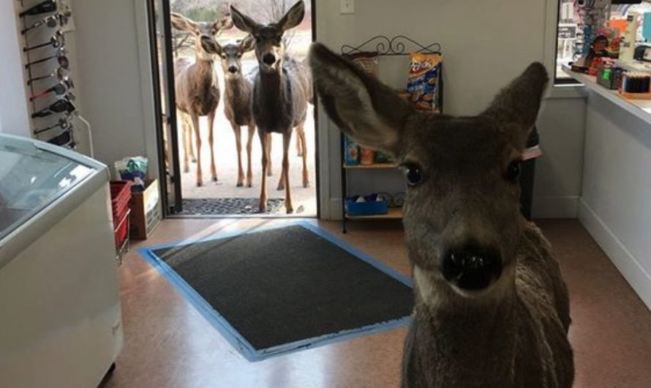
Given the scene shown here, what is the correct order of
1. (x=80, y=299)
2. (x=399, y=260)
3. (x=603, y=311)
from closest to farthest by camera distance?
(x=80, y=299) < (x=603, y=311) < (x=399, y=260)

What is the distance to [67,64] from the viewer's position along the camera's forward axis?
4.31 metres

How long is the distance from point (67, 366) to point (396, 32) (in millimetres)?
2814

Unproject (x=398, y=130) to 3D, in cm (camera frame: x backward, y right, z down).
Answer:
(-158, 14, -13)

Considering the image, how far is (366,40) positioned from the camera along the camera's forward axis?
15.3 ft

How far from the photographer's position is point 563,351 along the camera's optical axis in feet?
6.18

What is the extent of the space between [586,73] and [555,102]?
1.34 ft

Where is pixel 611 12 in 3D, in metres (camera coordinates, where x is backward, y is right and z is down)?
(-4.42, 1.59, -1.01)

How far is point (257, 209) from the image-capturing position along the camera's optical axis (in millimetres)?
5176

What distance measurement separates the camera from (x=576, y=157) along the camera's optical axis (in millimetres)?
4824

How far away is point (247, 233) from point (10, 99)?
1510 millimetres

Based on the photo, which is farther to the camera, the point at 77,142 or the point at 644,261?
the point at 77,142

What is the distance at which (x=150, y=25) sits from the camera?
15.7 feet

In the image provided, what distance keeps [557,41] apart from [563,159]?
708 mm

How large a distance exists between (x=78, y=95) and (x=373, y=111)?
3.69m

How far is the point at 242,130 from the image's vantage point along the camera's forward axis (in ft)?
18.6

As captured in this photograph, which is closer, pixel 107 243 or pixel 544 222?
pixel 107 243

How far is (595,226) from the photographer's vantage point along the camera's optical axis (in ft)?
14.8

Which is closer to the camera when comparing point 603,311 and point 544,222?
point 603,311

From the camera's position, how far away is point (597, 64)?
14.0 ft

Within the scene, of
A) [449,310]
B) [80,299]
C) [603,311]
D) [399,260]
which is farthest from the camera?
[399,260]

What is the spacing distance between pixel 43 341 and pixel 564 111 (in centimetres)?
339

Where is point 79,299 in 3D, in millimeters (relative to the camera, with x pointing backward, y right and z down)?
(-2730, -846, 363)
